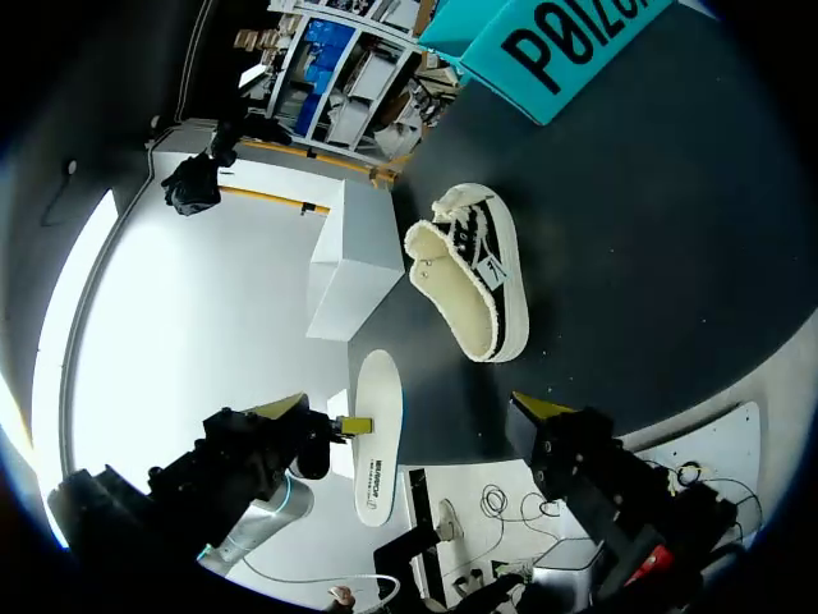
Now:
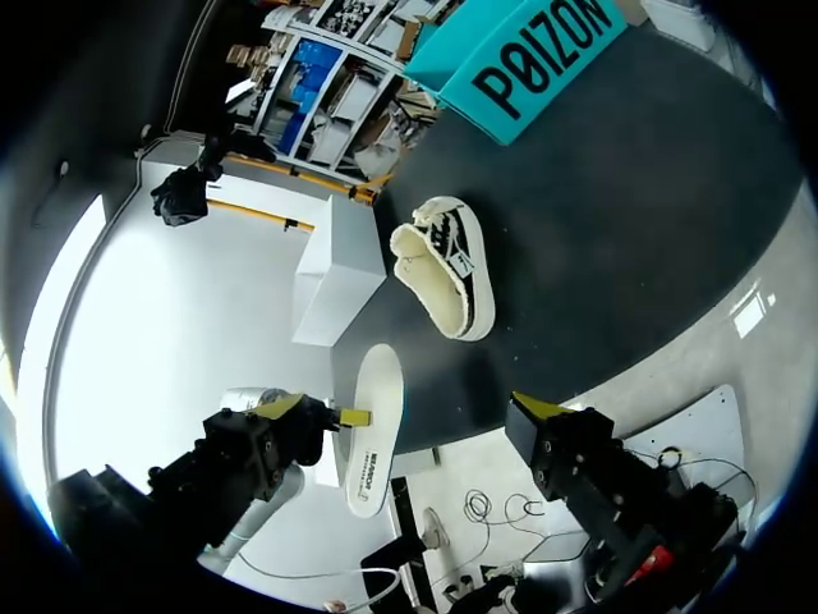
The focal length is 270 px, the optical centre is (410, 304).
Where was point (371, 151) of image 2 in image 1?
[391, 130]
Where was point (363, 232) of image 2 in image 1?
[380, 220]
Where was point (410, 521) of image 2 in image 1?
[426, 511]
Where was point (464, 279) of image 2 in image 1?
[494, 292]
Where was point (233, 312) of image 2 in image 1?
[250, 299]
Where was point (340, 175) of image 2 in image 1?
[360, 156]
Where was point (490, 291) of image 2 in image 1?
[523, 304]
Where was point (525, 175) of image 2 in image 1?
[569, 162]
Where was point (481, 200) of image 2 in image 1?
[514, 189]
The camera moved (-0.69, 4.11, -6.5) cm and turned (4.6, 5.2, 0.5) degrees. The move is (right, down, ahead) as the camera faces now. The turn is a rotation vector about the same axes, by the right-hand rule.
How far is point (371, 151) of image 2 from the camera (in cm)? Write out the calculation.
Match in image 1: (391, 130)
Lens distortion: too large to triangulate
Estimated depth ≈ 236.1 cm
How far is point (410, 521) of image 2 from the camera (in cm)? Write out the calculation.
Match in image 1: (426, 511)
Lens distortion: too large to triangulate
Estimated depth ≈ 141.4 cm
